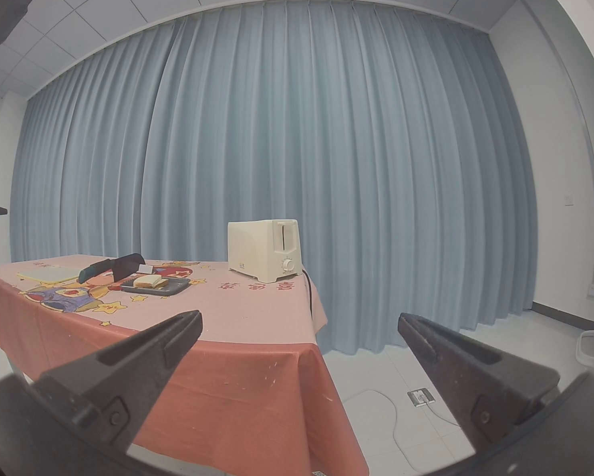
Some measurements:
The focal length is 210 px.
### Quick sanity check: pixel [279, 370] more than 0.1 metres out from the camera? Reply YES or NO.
YES

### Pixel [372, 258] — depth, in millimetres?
I'd estimate 1288 millimetres.

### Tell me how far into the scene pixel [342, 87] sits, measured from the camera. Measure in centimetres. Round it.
It's about 119 centimetres away.

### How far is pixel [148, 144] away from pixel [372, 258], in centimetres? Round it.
Looks like 175 centimetres.

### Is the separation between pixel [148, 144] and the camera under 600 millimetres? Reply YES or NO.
NO

